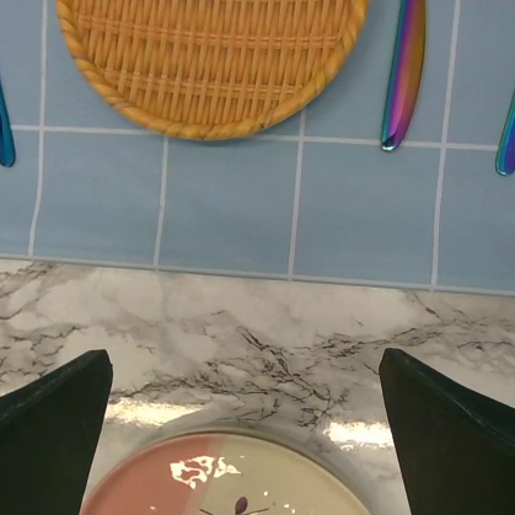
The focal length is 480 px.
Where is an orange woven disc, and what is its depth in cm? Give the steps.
Pixel: (192, 68)
Endpoints: (80, 70), (338, 70)
Apparent size = 338 - 80 = 258 px
Real size: about 14.5 cm
Distance from the camera = focal length * real size / apparent size = 480 * 14.5 / 258 = 27.0 cm
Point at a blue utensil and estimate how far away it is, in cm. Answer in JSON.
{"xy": [4, 138], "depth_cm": 30.6}
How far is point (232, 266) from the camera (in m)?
0.29
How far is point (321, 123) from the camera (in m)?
0.28
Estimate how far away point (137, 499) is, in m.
0.30
